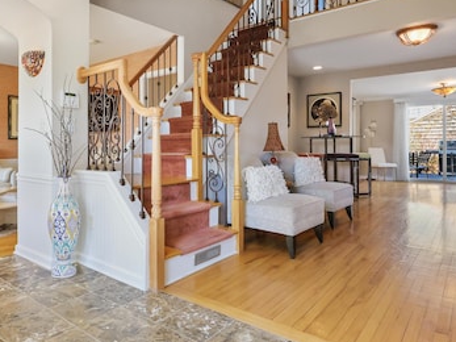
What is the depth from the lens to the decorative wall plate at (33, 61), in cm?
309.9
